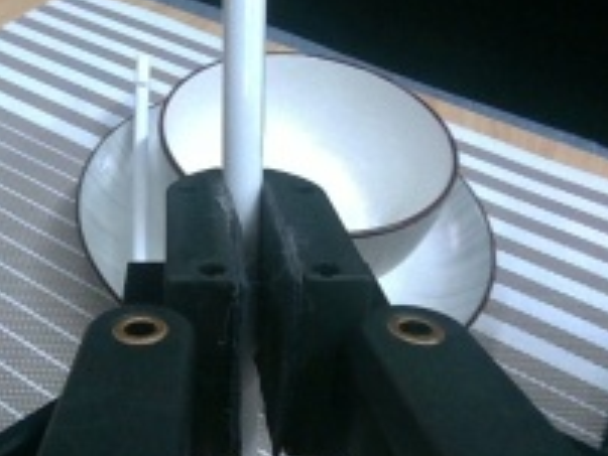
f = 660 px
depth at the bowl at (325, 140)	302 mm.
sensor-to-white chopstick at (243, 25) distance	102 mm.
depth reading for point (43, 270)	275 mm.
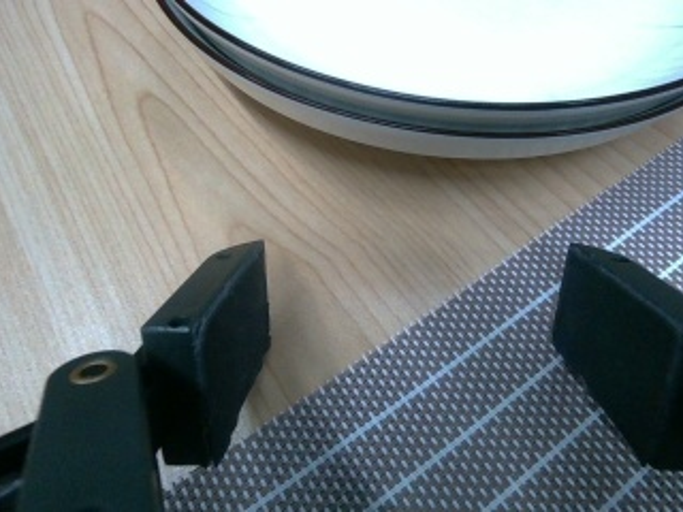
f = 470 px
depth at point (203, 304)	70 mm.
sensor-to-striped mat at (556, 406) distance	95 mm.
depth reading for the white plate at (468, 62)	135 mm.
